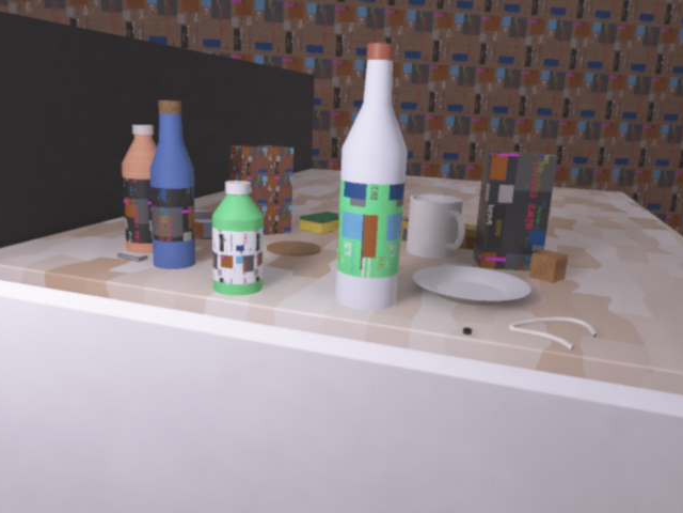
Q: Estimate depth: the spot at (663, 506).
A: 225 mm.
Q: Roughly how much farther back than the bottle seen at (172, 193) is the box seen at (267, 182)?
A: 240 mm.
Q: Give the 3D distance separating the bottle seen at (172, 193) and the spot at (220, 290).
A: 165 mm.
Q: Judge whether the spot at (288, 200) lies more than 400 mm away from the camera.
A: Yes.
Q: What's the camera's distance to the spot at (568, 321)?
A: 663 mm.
